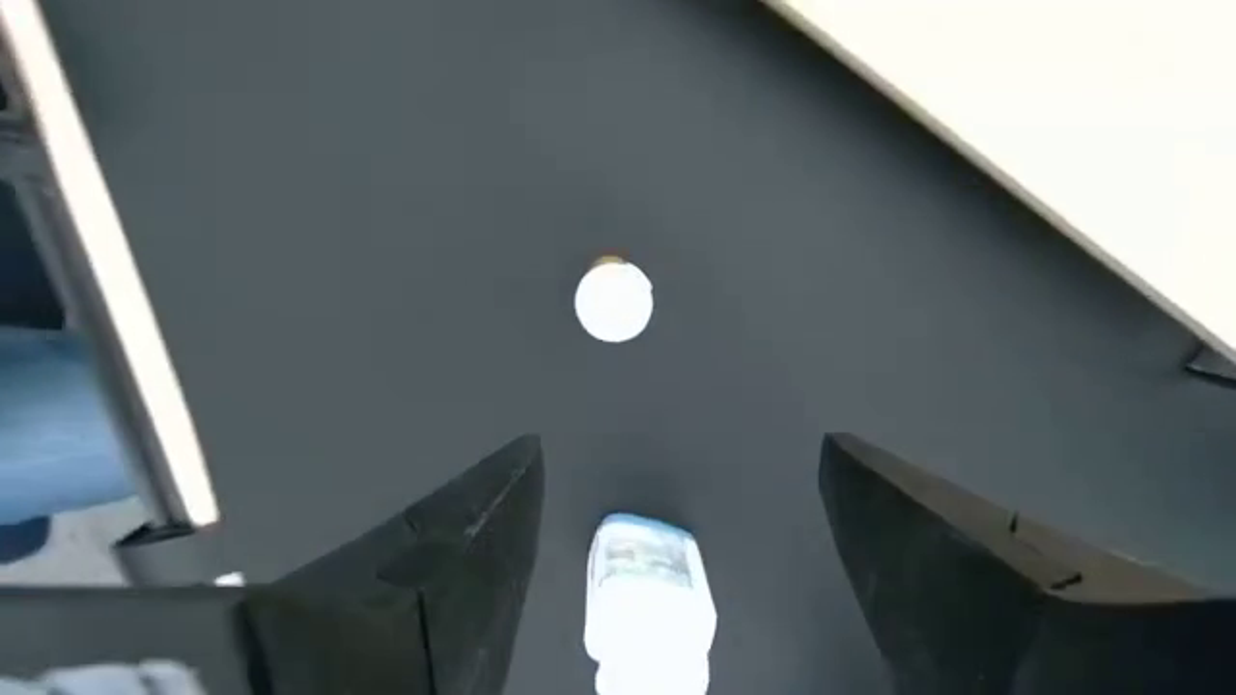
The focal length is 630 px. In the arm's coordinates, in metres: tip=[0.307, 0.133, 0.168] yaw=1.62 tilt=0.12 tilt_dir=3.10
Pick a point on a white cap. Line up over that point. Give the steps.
White cap: pixel (615, 286)
Going straight down, the gripper lands at: (650, 325)
Offset right in the image ≈ -0.012 m
Offset up in the image ≈ 0.014 m
Image right, in the arm's axes = (cos(yaw), sin(yaw)) = (cos(1.62), sin(1.62)) = (-0.049, 0.999)
Image up, in the arm's axes = (-sin(yaw), cos(yaw)) = (-0.999, -0.049)
Move = offset right * image right + offset up * image up = -0.012 * (-0.049, 0.999) + 0.014 * (-0.999, -0.049) = (-0.013, -0.013) m
Target = tip + move = (0.307, 0.133) + (-0.013, -0.013) = (0.294, 0.120) m
Distance to move = sqrt((-0.013)^2 + (-0.013)^2) = 0.018 m
Already lined up (within 0.02 m)? 0.018 < 0.02, so yes
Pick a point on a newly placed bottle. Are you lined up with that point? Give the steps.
Newly placed bottle: pixel (649, 618)
Going straight down, the gripper lands at: (650, 325)
Offset right in the image ≈ 0.001 m
Offset up in the image ≈ -0.116 m
Image right, in the arm's axes = (cos(yaw), sin(yaw)) = (cos(1.62), sin(1.62)) = (-0.049, 0.999)
Image up, in the arm's axes = (-sin(yaw), cos(yaw)) = (-0.999, -0.049)
Move = offset right * image right + offset up * image up = 0.001 * (-0.049, 0.999) + (-0.116) * (-0.999, -0.049) = (0.116, 0.007) m
Target = tip + move = (0.307, 0.133) + (0.116, 0.007) = (0.423, 0.140) m
Distance to move = sqrt(0.116^2 + 0.007^2) = 0.116 m
Lined up (within 0.02 m)? 0.116 >= 0.02, so no
